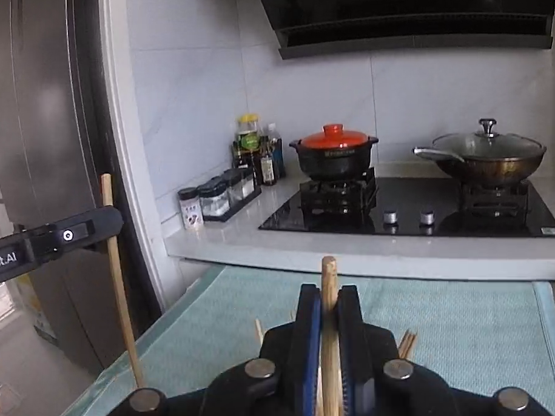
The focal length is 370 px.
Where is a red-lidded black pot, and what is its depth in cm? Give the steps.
Location: (330, 155)
Endpoints: (301, 170), (372, 136)
Size in the image = √((372 − 301)² + (170 − 136)²) = 79 px
Physical size ≈ 22.1 cm
Depth = focal length × physical size ÷ size in the image = 370 × 22.1 ÷ 79 = 103.5 cm
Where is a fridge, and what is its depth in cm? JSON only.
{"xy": [34, 105], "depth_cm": 91.1}
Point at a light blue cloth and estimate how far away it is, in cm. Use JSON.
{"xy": [485, 336], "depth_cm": 57.5}
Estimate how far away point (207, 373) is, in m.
0.555
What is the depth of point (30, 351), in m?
1.575
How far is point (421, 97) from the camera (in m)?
1.203
